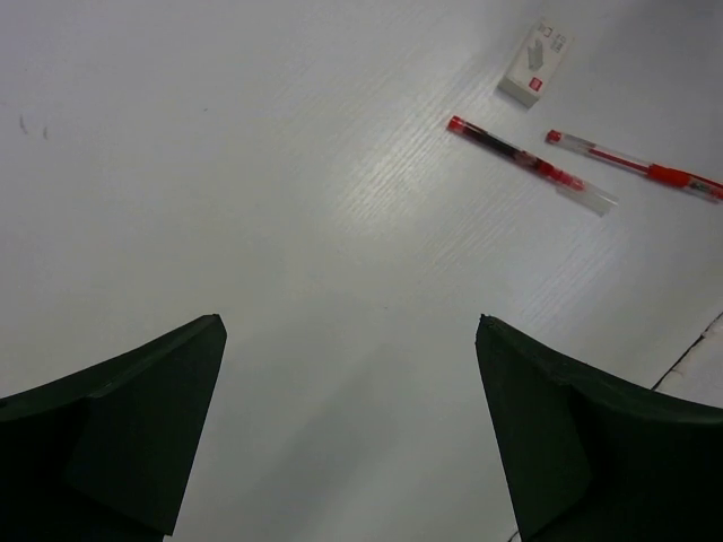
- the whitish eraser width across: 3.0 cm
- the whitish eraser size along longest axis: 5.7 cm
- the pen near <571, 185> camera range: 33.7 cm
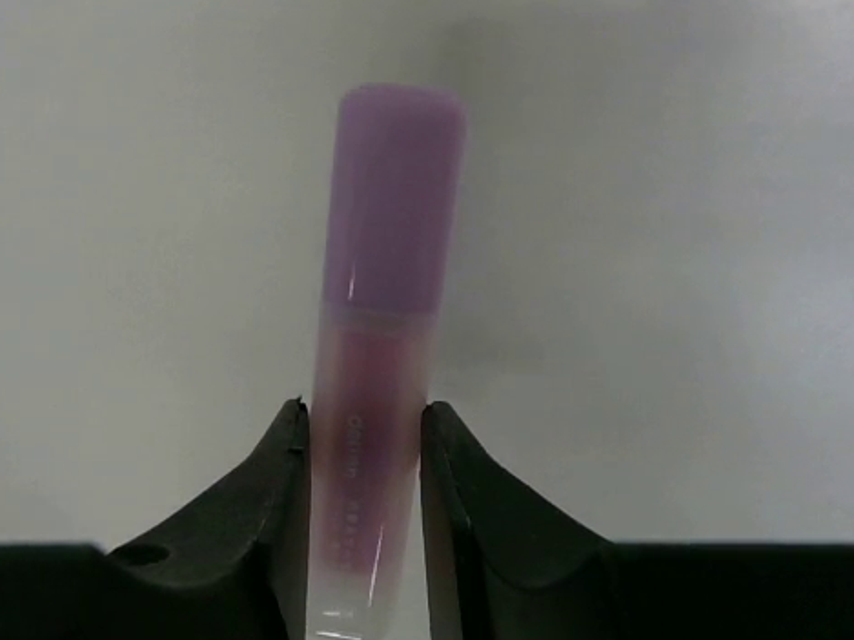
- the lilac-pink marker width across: 2.2 cm
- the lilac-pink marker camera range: 12.9 cm
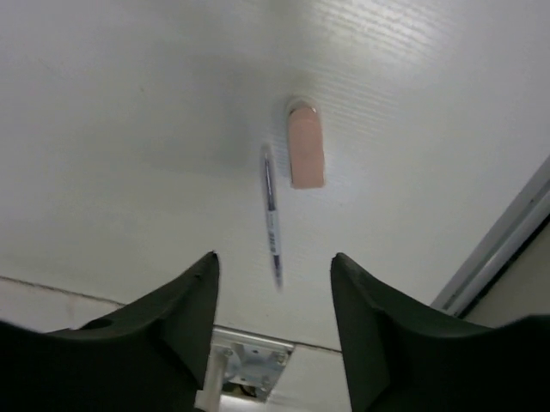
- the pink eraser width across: 2.3 cm
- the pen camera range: 29.5 cm
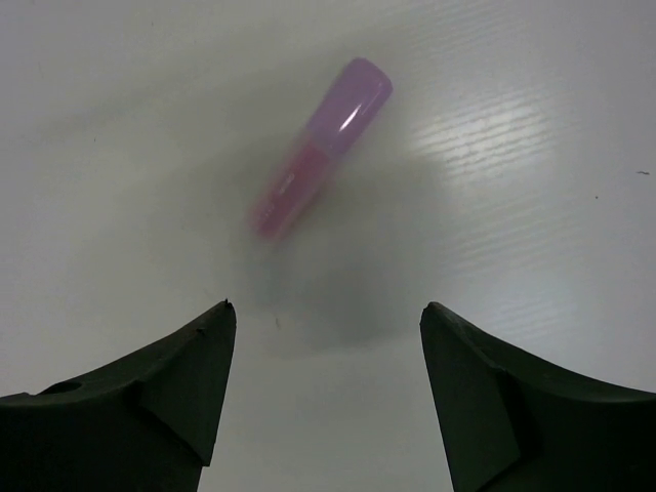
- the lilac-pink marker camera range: 18.6 cm
